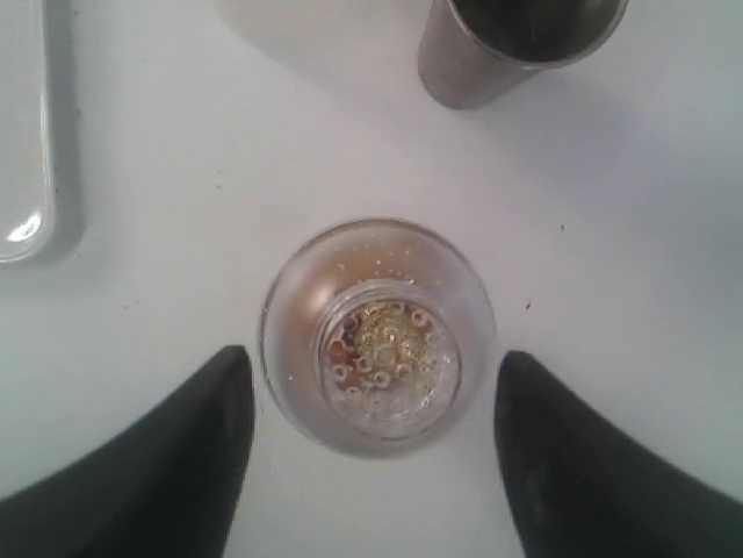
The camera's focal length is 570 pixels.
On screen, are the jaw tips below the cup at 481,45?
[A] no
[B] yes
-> [B]
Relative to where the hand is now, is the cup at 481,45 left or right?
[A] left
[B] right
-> [B]
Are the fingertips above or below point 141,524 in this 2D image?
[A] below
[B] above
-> [B]
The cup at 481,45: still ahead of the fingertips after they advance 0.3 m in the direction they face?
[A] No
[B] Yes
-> [A]
